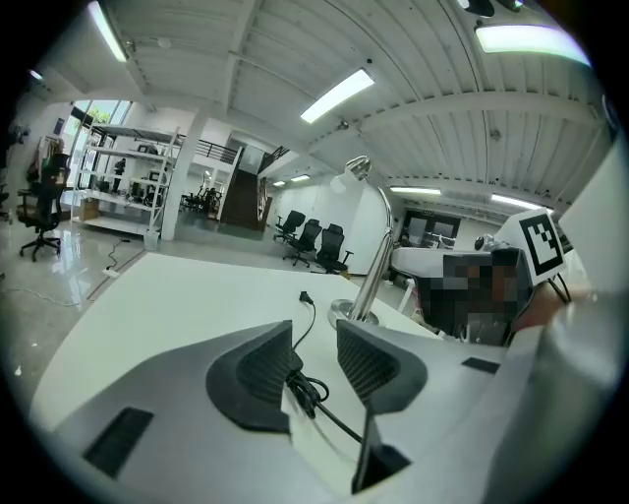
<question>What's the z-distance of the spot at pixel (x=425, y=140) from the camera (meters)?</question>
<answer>1.674 meters</answer>
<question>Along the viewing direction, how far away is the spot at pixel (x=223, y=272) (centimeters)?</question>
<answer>39.6 centimeters</answer>
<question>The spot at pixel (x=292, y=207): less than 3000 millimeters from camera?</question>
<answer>No</answer>
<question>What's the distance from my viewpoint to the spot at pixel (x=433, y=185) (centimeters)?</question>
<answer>255.0 centimeters</answer>
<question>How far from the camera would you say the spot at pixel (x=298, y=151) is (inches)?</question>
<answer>117.3 inches</answer>
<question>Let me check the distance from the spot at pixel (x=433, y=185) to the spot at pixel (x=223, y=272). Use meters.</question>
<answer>3.847 meters</answer>
